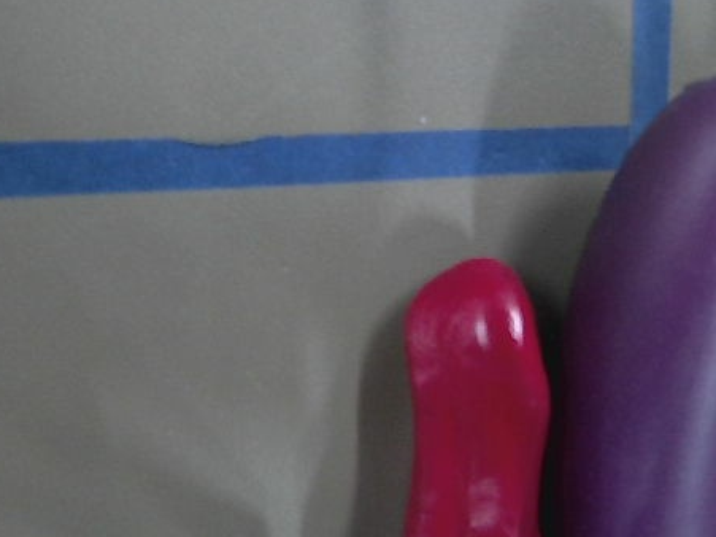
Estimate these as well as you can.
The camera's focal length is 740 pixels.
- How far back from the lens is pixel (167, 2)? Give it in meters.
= 0.137
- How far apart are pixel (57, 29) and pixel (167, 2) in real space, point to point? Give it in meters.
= 0.020
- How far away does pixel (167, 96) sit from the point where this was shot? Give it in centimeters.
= 14.1
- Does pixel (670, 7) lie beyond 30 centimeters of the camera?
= No
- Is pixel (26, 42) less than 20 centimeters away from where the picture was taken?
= Yes
